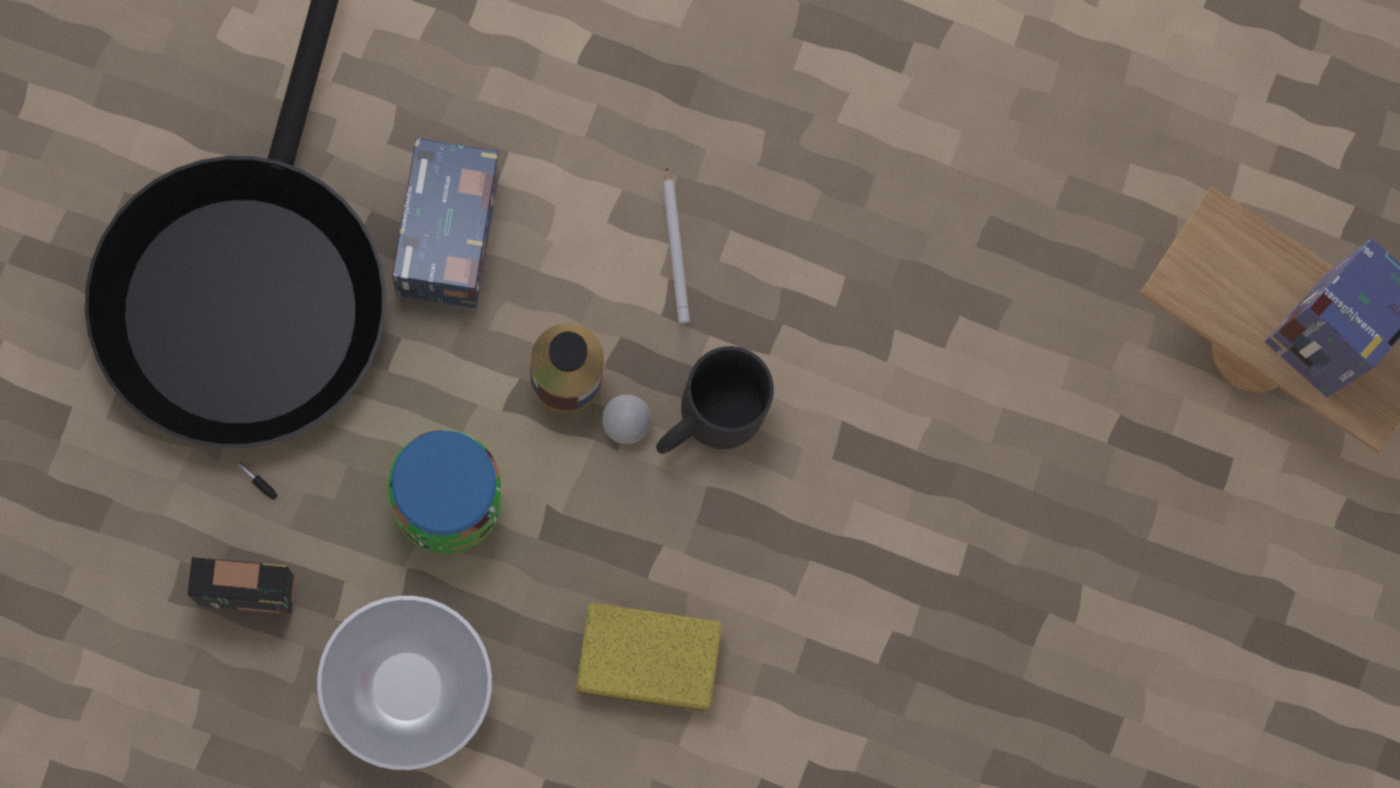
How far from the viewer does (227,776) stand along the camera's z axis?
7.482 ft

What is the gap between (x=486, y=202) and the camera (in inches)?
90.55

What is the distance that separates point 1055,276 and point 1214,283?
0.552ft

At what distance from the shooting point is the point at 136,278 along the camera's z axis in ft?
7.69

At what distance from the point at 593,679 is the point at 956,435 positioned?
363mm

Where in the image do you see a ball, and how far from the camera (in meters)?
(626, 419), 2.311 meters

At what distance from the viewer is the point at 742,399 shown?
7.731ft

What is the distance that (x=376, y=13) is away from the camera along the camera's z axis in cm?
239.9

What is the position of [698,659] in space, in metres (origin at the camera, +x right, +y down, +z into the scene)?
(-0.001, 0.211, 2.286)

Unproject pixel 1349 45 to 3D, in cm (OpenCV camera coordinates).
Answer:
(55.3, -29.7, 244.7)

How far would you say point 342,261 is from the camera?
2356 mm

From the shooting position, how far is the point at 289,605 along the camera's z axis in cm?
228.3

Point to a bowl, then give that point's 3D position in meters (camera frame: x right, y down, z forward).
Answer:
[404, 682], at (-0.236, 0.231, 2.298)

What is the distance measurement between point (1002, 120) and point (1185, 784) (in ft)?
1.87

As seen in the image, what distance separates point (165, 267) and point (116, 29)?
208 mm

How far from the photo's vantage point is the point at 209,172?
2331 mm

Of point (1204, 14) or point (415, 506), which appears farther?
point (1204, 14)

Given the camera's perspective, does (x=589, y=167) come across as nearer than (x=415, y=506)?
No
